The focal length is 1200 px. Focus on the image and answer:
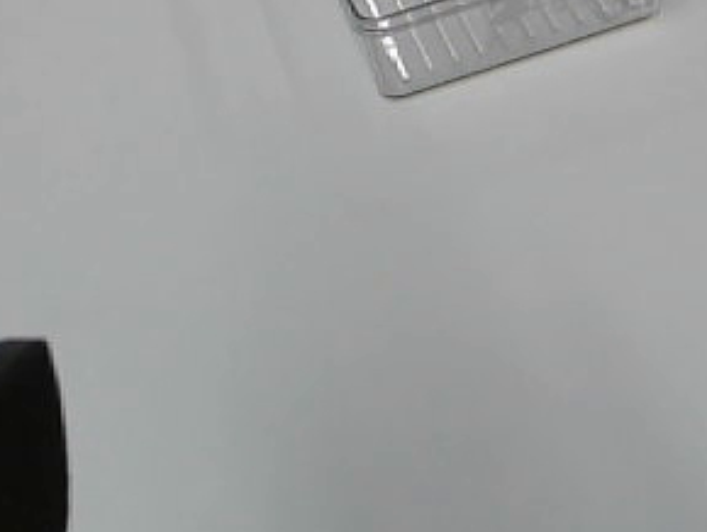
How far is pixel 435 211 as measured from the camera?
44.0 cm

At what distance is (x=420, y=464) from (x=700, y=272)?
11.7 centimetres

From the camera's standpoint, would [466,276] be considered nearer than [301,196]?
Yes

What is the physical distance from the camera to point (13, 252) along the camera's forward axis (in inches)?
17.91

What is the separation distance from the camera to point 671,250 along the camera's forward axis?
0.42m

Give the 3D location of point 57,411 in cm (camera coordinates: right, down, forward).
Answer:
(-2.9, 1.4, 12.6)

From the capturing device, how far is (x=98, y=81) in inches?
19.58

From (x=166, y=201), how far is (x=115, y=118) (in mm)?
50

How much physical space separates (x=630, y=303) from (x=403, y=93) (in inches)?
5.01

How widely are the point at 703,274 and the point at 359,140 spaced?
13.9cm

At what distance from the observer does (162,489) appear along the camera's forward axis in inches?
15.57

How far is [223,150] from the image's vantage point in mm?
469

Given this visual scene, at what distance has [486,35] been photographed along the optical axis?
0.46 m

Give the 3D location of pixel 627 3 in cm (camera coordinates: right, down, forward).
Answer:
(11.0, -10.4, 46.7)

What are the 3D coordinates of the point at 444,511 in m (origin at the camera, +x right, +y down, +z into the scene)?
(0.028, 0.073, 0.378)

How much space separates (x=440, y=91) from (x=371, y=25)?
0.05 m

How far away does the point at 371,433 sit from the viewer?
395mm

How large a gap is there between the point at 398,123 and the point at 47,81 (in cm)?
14.9

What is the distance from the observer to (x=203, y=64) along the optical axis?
0.50 meters

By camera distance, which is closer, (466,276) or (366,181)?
(466,276)
